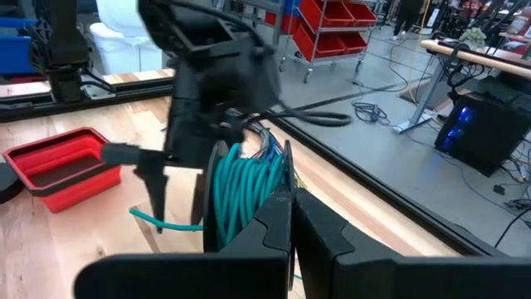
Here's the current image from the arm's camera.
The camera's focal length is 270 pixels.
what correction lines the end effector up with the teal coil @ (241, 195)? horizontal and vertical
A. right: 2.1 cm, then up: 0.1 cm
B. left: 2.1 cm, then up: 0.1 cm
B
